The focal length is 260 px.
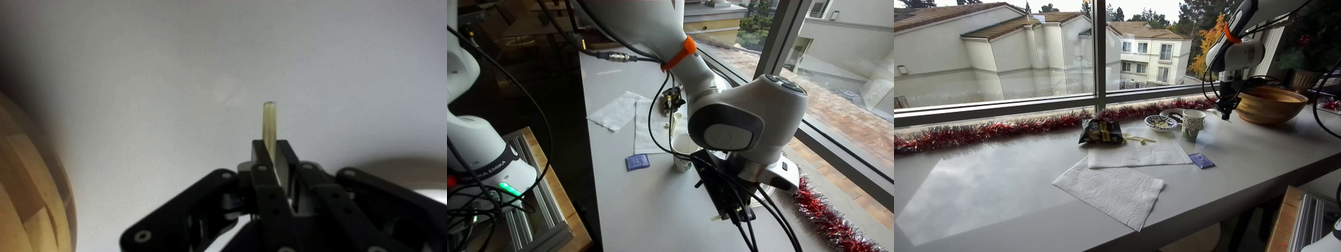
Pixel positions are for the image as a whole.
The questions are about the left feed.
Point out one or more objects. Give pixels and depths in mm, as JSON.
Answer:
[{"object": "handle", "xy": [270, 119], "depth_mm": 158}]

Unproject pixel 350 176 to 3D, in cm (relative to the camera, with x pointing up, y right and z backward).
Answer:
(-2.2, 5.8, -11.7)

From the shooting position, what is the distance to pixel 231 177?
0.387ft

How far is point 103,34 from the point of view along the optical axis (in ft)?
0.688

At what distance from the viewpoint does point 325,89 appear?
203mm

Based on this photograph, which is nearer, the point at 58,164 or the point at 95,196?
the point at 58,164

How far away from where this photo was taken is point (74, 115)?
229 millimetres

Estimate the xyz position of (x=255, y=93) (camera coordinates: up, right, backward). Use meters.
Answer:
(0.028, 0.024, -0.209)

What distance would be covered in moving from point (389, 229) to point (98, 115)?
223 mm

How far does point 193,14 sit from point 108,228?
215mm

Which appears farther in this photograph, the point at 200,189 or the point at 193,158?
the point at 193,158

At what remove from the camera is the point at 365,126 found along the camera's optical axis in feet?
0.678

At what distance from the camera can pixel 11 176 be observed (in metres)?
0.141

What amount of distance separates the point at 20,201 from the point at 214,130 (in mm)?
135

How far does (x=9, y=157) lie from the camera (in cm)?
14.5

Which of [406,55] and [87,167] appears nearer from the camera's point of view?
[406,55]

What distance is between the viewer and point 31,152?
164 mm

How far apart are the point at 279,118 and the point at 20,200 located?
0.180 m
